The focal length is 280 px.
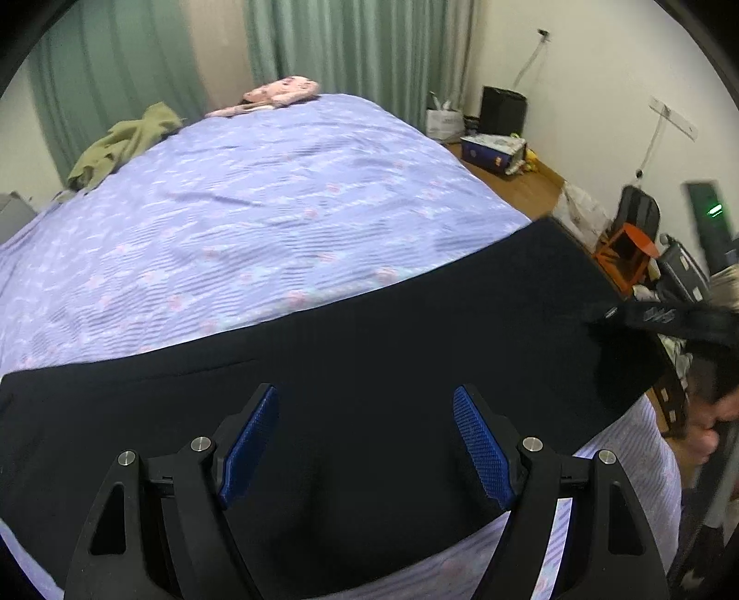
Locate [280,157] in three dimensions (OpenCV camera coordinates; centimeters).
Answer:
(-15.5, -28.5, 44.5)

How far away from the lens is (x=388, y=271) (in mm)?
273

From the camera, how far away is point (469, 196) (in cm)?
38.6

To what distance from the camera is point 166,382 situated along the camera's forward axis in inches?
7.58

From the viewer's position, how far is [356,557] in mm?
126

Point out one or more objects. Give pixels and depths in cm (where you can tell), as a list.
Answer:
- bed [259, 221]: 32.4 cm
- green cloth [124, 143]
- pants [350, 369]: 20.6 cm
- orange stool [628, 251]

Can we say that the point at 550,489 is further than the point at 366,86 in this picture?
No

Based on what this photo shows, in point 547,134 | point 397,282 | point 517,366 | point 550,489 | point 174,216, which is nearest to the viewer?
point 550,489

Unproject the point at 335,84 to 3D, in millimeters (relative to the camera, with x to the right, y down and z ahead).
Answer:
(-198, -1502, 1411)

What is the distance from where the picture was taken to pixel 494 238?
0.32 metres

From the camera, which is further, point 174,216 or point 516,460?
point 174,216

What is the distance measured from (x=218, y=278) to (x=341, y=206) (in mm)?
177

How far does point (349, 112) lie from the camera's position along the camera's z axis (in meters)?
0.67

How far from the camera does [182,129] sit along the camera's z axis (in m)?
0.75

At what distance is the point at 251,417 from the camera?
3.50 inches

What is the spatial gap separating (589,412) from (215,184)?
0.57 m

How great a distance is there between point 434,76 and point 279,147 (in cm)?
187.8

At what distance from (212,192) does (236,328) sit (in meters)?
0.28
